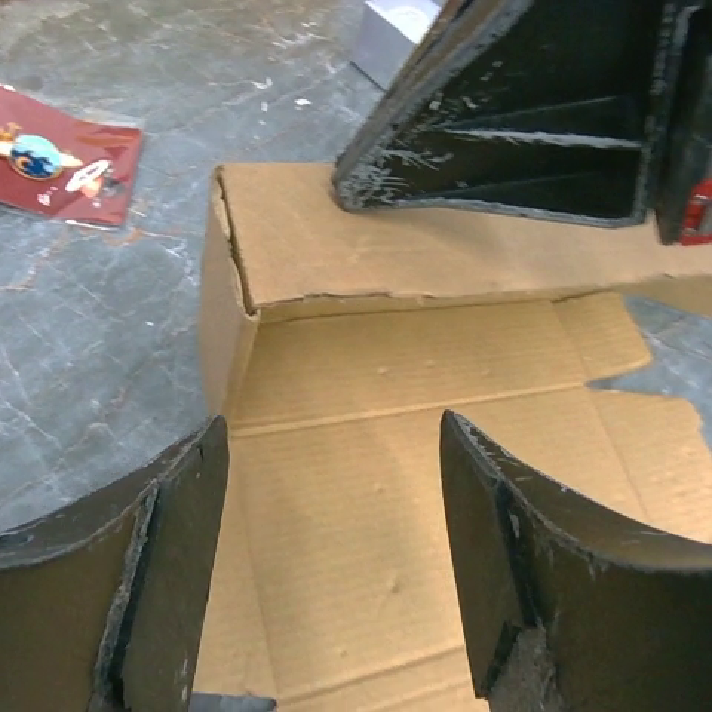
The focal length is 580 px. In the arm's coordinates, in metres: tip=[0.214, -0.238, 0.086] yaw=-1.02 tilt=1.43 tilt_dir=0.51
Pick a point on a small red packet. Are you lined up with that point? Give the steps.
Small red packet: at (30, 156)
Where the gripper would land, going straight down: (284, 517)
Error right in the image ≈ -0.120 m
Error up in the image ≈ 0.147 m
Image right, in the arm's axes = (cos(yaw), sin(yaw)) = (cos(-1.02), sin(-1.02)) = (0.523, -0.852)
Image up, in the arm's axes = (-sin(yaw), cos(yaw)) = (0.852, 0.523)
Move = error right · image right + error up · image up = -0.120 · (0.523, -0.852) + 0.147 · (0.852, 0.523) = (0.062, 0.179) m
New position = tip + move = (0.214, -0.238) + (0.062, 0.179) = (0.276, -0.059) m
Distance to move = √(0.062² + 0.179²) = 0.189 m
Lined up (within 0.02 m)? 0.189 ≥ 0.02, so no
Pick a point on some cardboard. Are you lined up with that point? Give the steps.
Cardboard: at (350, 327)
Where the gripper would land, going straight down: (284, 517)
Error right in the image ≈ 0.026 m
Error up in the image ≈ 0.086 m
Image right, in the arm's axes = (cos(yaw), sin(yaw)) = (cos(-1.02), sin(-1.02)) = (0.523, -0.852)
Image up, in the arm's axes = (-sin(yaw), cos(yaw)) = (0.852, 0.523)
Move = error right · image right + error up · image up = 0.026 · (0.523, -0.852) + 0.086 · (0.852, 0.523) = (0.087, 0.023) m
New position = tip + move = (0.214, -0.238) + (0.087, 0.023) = (0.301, -0.215) m
Distance to move = √(0.087² + 0.023²) = 0.090 m
Lined up (within 0.02 m)? 0.090 ≥ 0.02, so no
